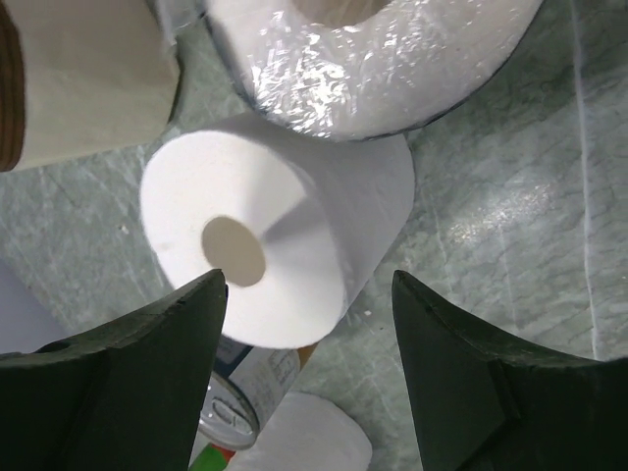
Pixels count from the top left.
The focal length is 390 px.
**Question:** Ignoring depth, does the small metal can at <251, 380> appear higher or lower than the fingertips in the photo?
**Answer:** Lower

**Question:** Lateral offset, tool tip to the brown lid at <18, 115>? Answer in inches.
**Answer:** Left 5.8 inches

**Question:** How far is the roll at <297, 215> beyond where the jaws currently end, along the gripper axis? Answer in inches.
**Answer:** 0.6 inches

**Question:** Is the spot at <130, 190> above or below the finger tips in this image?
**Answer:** Above

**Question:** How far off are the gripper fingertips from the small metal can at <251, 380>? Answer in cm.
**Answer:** 10.8 centimeters

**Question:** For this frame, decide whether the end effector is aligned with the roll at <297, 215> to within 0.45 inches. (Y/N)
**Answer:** N

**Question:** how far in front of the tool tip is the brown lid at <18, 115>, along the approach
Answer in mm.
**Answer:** 85 millimeters

